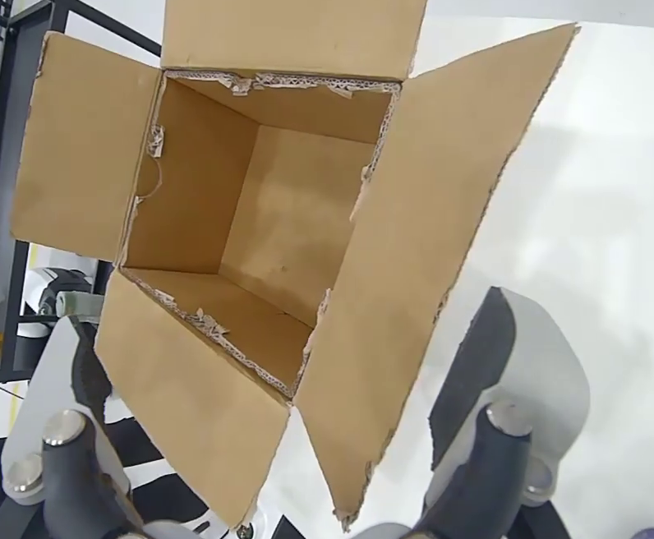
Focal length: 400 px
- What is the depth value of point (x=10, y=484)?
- 0.067 meters.
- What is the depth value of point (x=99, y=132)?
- 0.411 meters.
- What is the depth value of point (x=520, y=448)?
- 0.073 meters.
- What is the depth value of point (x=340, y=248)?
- 0.456 meters.
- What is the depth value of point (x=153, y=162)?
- 0.449 meters.
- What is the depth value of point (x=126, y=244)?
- 0.455 meters.
